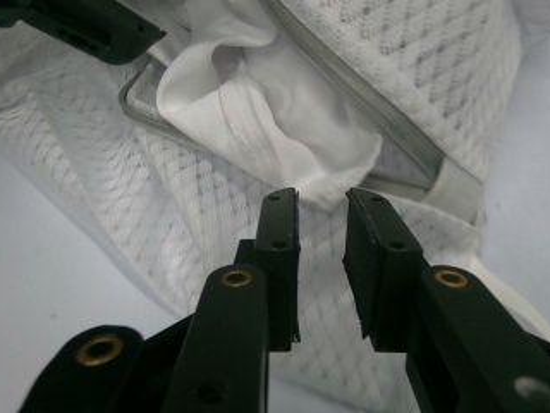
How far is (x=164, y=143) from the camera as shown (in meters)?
0.147

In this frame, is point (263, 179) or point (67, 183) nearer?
point (263, 179)

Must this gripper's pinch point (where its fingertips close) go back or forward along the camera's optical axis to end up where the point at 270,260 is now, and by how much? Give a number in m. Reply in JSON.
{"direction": "back", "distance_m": 0.038}

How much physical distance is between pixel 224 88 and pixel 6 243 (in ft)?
0.342

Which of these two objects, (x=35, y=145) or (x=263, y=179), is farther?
(x=35, y=145)

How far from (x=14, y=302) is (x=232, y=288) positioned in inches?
4.59

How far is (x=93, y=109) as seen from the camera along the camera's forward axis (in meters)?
0.165

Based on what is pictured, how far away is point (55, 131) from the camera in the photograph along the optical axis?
16.0 centimetres

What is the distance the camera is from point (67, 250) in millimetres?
147

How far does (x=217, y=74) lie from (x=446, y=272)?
4.39 inches

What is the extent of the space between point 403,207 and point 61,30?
12.5 centimetres

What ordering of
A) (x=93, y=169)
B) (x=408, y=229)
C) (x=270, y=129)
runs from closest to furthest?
(x=408, y=229) < (x=270, y=129) < (x=93, y=169)

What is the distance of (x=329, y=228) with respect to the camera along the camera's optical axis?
0.119 m

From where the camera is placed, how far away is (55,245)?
0.148 meters

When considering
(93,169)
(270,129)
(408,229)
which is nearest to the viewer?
(408,229)

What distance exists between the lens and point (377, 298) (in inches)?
2.97

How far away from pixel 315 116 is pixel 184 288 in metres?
0.073

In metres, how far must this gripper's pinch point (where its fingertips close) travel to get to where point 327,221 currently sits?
0.008

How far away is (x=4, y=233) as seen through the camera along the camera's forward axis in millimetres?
150

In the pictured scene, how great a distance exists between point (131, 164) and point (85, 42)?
0.045m

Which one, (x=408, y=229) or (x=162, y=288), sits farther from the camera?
(x=162, y=288)

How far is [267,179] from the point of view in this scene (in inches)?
4.99

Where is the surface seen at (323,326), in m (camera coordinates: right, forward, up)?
(0.015, 0.113, -0.036)

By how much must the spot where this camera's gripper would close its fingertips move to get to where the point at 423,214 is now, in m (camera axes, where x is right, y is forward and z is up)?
(0.033, 0.004, 0.004)

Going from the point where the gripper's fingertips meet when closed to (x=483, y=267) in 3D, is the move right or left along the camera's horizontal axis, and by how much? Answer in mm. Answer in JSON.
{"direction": "right", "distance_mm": 63}

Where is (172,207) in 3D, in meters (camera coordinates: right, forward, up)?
(-0.037, 0.139, 0.000)

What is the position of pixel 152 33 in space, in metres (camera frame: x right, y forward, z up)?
(-0.043, 0.133, 0.061)
